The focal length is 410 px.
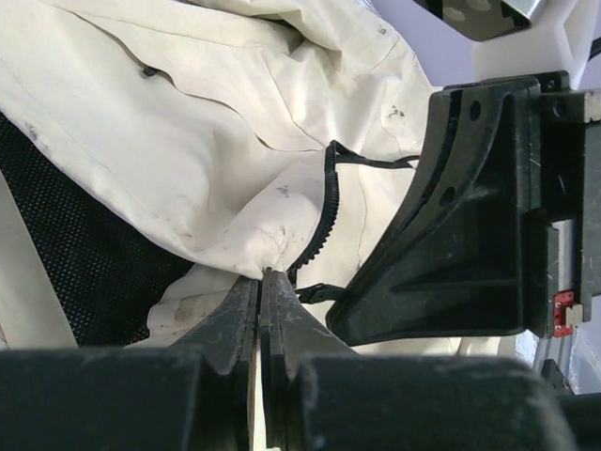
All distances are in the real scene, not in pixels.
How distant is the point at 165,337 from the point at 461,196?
15.5 centimetres

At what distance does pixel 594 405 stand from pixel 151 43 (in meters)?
0.587

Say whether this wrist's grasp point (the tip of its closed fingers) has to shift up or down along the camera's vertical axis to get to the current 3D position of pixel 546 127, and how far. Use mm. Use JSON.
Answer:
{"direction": "up", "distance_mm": 56}

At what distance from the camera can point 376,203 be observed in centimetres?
41.4

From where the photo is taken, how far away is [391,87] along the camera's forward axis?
52.9cm

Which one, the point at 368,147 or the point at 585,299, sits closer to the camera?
the point at 585,299

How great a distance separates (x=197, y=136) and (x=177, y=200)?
0.214 feet

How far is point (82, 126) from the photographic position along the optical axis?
24.4 centimetres

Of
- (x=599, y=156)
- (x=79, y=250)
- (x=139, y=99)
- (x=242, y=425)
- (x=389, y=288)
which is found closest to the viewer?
(x=242, y=425)

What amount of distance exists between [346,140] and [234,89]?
0.135 metres

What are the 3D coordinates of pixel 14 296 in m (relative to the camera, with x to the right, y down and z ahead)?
(-0.136, 0.034, 0.180)

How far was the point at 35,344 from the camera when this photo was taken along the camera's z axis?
0.178 meters

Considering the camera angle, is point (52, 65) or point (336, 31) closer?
point (52, 65)

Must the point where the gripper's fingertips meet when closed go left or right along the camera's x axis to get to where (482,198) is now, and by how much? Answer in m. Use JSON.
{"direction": "right", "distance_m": 0.084}

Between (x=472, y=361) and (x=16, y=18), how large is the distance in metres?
0.299

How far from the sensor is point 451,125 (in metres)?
0.174

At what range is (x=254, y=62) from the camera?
15.26 inches

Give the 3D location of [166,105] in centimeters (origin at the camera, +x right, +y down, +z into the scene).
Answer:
(-10.3, -9.2, 30.2)

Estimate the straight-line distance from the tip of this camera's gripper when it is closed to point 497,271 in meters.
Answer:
0.097

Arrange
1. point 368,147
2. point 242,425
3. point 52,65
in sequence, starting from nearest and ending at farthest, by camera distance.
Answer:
point 242,425 < point 52,65 < point 368,147

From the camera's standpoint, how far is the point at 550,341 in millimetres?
637

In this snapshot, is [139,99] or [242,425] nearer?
[242,425]

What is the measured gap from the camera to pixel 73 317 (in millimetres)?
195

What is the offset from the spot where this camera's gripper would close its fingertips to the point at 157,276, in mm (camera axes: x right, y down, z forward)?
(-72, 10, 87)

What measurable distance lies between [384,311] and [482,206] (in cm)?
5.9

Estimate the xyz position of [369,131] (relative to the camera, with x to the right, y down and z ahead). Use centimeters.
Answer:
(7.7, -10.7, 46.6)

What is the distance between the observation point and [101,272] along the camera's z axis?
0.702 ft
